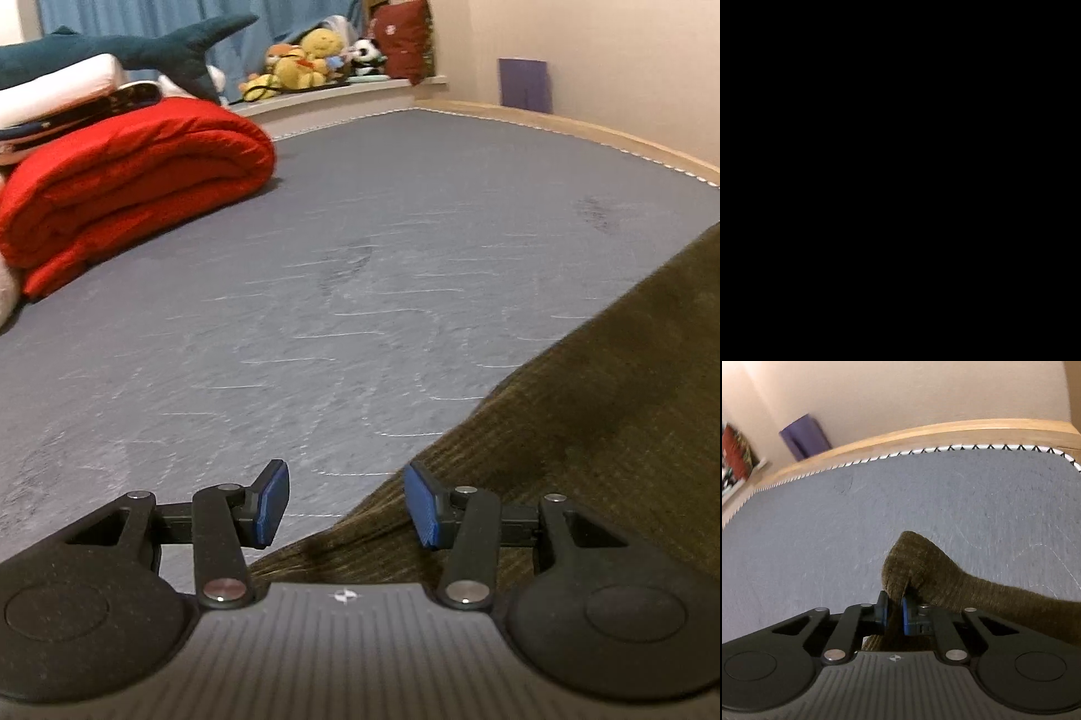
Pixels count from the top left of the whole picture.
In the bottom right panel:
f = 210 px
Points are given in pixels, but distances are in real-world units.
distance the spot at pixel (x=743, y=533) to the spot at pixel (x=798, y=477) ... 33.2 centimeters
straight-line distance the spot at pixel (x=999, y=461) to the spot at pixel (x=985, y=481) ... 7.4 centimeters
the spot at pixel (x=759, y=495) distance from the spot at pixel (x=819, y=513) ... 82.3 centimeters
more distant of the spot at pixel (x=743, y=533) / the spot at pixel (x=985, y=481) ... The spot at pixel (x=743, y=533)
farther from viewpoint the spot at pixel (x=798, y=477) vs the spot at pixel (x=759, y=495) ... The spot at pixel (x=759, y=495)
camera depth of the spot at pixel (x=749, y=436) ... 95.2 centimeters
